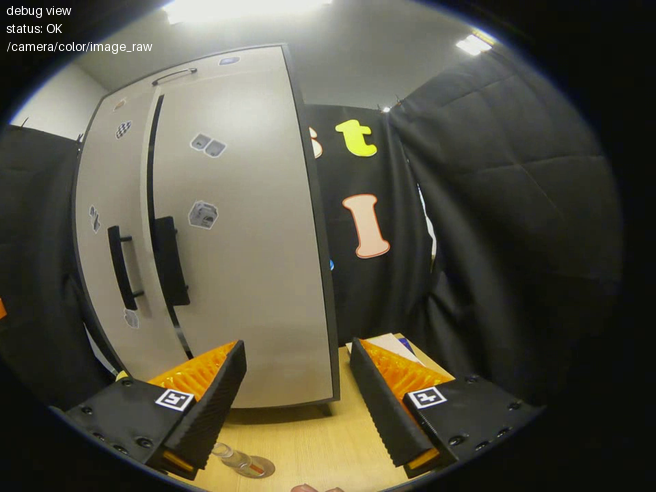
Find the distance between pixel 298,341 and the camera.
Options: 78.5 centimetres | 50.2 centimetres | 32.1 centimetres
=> 32.1 centimetres
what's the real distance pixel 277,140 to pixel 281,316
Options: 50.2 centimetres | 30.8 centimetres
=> 30.8 centimetres
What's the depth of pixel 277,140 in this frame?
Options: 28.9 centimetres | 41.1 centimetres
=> 28.9 centimetres
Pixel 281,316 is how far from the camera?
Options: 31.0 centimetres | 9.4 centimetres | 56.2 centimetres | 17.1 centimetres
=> 31.0 centimetres
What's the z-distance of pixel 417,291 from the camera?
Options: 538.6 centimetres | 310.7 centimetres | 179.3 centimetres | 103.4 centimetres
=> 103.4 centimetres
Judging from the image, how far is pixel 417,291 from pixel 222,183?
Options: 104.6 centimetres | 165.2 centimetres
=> 104.6 centimetres
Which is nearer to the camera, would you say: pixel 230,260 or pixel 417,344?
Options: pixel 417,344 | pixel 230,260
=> pixel 230,260
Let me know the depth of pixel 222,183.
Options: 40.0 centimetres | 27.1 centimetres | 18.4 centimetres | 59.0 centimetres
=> 27.1 centimetres
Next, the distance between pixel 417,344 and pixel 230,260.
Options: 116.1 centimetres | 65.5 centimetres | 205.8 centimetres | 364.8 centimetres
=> 116.1 centimetres
